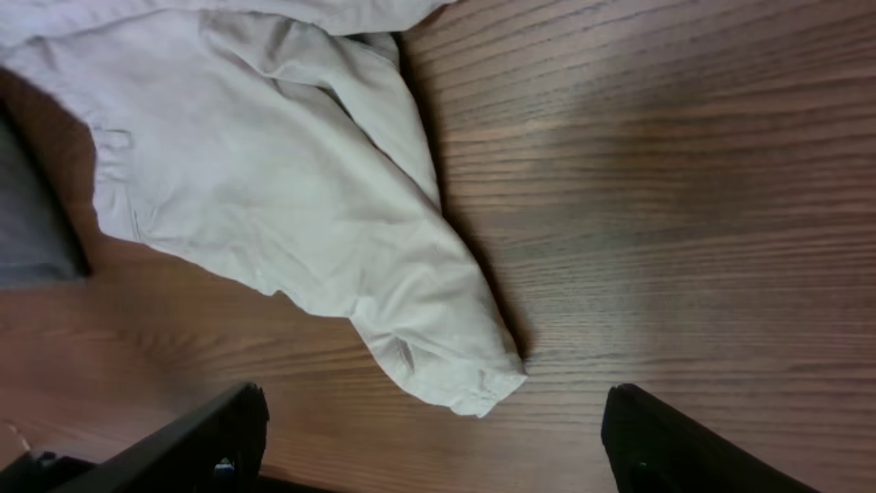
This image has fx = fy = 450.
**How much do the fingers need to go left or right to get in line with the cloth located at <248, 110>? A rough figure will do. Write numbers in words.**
Left by thirteen centimetres.

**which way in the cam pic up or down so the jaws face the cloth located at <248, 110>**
Up.

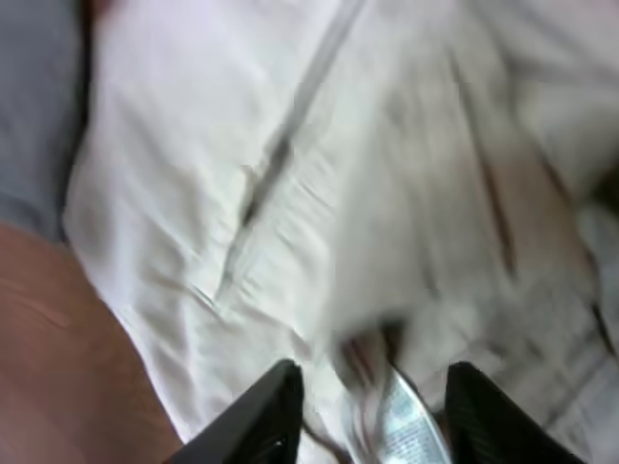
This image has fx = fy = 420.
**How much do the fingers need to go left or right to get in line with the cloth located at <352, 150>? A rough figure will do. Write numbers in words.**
Left by one centimetre.

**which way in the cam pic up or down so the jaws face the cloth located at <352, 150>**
Up.

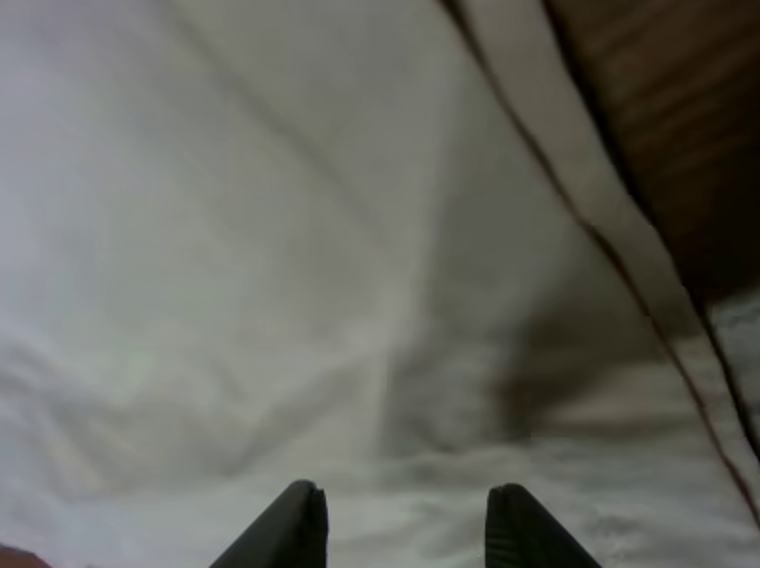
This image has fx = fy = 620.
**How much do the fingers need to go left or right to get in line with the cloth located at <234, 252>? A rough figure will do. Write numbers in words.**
Left by four centimetres.

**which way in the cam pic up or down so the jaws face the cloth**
Up.

